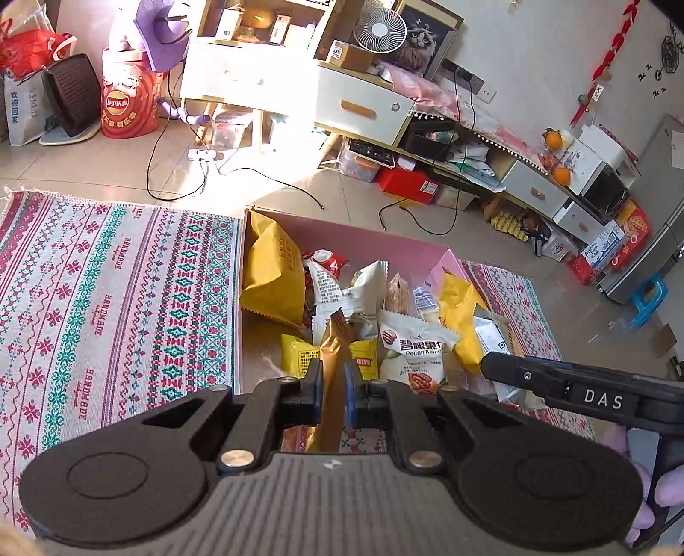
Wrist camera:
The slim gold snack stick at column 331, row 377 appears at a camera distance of 13.9 cm.
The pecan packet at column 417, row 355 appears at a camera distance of 24.8 cm.
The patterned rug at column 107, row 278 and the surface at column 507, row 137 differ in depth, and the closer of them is the patterned rug at column 107, row 278.
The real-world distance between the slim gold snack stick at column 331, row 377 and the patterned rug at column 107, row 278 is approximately 22.9 cm.
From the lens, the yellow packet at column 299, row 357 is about 22.9 cm away.
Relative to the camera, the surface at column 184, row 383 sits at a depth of 21.4 cm.
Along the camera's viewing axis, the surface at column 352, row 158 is 114.4 cm out.
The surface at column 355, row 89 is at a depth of 88.9 cm.
